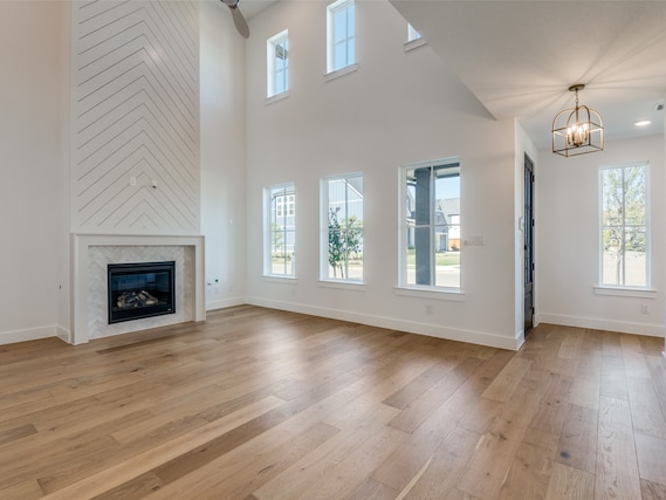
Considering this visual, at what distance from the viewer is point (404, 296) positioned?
4.78 metres

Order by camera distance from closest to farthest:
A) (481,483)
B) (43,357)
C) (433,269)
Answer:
(481,483) → (43,357) → (433,269)

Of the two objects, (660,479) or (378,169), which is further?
(378,169)

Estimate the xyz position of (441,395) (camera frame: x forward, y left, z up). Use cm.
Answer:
(281, -83, -111)

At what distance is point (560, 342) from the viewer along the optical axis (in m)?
4.35

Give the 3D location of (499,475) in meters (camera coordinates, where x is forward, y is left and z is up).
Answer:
(1.85, -0.83, -1.13)

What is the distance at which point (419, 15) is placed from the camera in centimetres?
220

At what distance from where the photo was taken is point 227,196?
6452 mm

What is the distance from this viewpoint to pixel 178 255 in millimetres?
5208

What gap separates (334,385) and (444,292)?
82.8 inches

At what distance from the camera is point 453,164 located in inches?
178

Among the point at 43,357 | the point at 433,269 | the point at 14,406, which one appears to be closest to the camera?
the point at 14,406

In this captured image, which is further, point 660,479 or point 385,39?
point 385,39

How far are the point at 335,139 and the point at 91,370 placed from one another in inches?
165

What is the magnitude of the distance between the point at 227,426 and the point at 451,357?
2356mm

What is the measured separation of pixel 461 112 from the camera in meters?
4.28

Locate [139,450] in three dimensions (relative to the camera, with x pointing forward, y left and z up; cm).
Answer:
(200, 109, -113)

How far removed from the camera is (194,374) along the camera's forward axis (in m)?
3.17

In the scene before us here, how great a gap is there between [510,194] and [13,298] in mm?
5830

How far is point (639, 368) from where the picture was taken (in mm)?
3497

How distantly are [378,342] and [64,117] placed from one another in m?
4.62

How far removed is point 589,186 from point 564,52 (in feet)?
10.3
